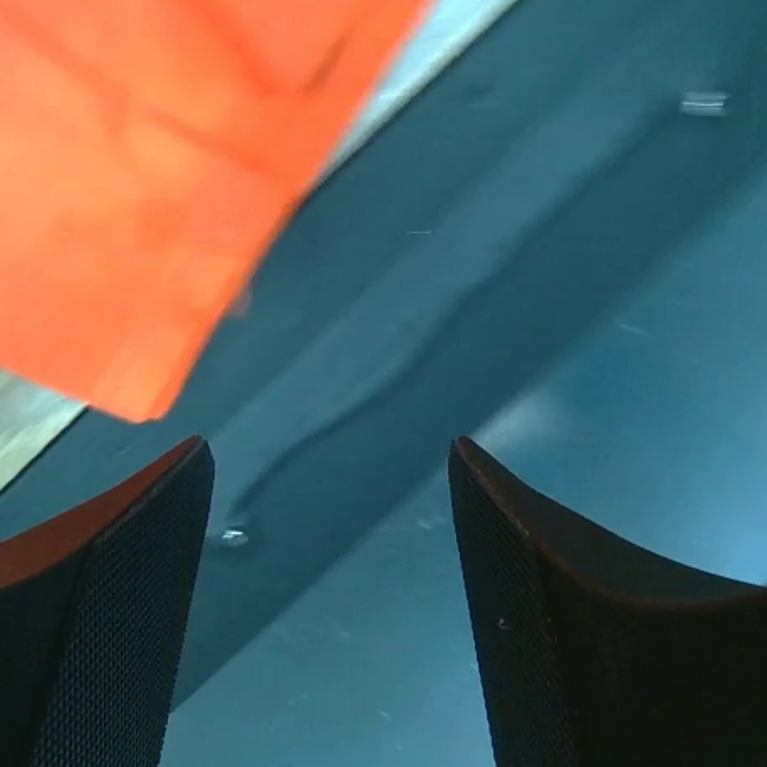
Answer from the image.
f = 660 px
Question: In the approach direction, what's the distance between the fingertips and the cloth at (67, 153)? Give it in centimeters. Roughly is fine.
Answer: 9 centimeters

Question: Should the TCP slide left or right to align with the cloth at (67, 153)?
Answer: left

